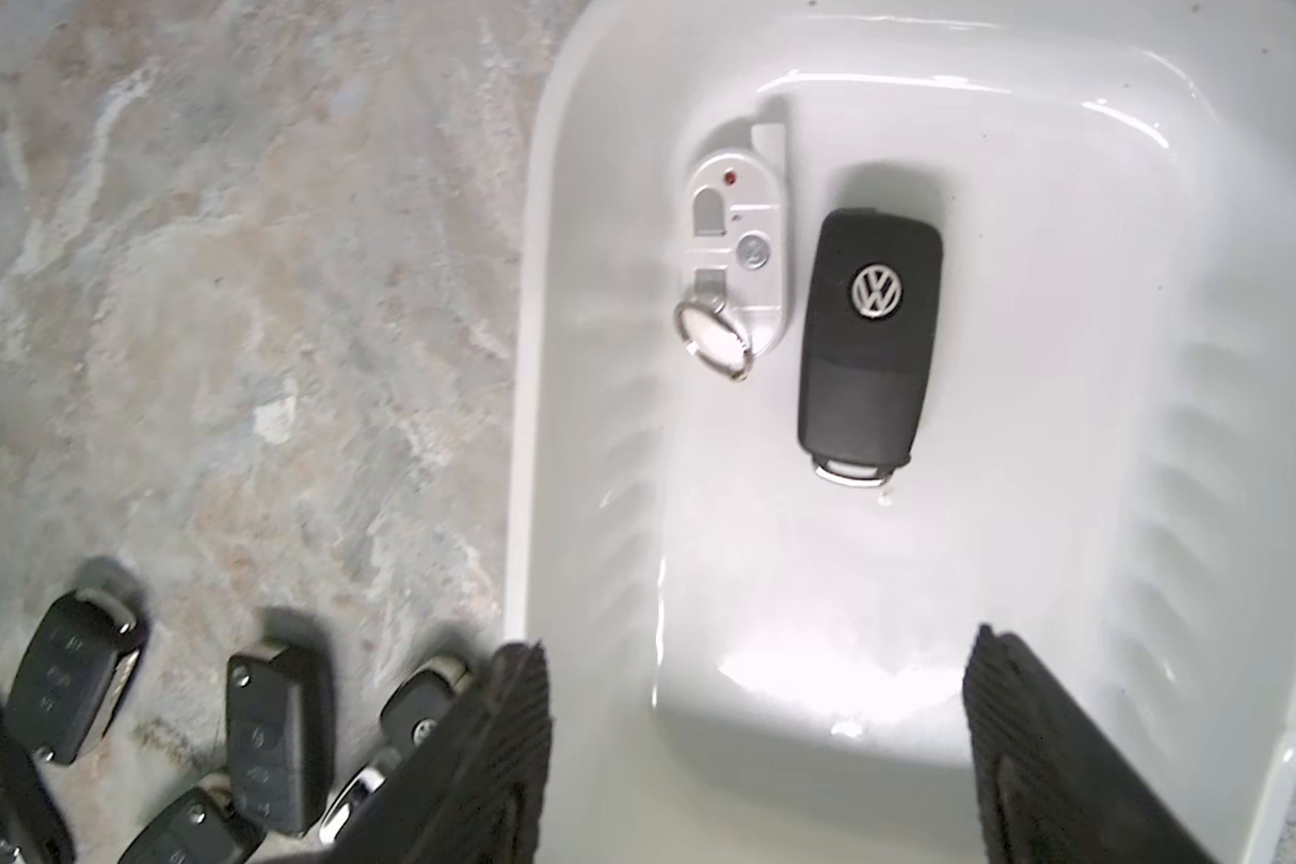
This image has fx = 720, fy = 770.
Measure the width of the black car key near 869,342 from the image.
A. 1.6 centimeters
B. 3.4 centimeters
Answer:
B. 3.4 centimeters
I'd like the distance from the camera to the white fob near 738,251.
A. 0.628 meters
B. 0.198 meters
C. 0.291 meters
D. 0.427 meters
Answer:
B. 0.198 meters
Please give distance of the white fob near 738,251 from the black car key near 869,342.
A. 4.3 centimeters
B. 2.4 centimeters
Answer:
A. 4.3 centimeters
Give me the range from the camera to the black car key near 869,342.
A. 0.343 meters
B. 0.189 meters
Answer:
B. 0.189 meters
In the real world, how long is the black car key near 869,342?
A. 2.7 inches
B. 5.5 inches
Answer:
A. 2.7 inches
